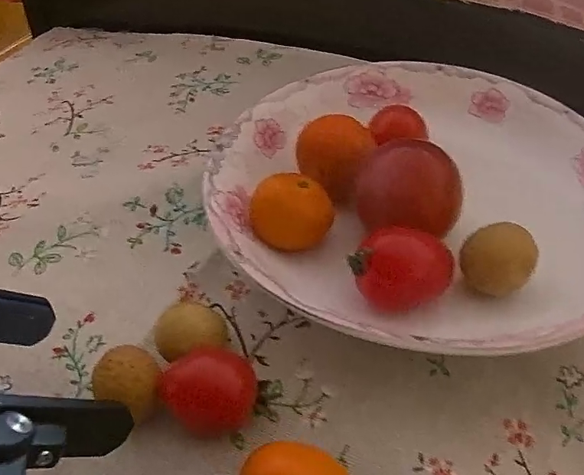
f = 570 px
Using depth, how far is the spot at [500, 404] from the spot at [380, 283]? around 0.059 metres
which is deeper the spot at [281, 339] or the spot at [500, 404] the spot at [281, 339]
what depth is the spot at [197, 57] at around 0.379 metres
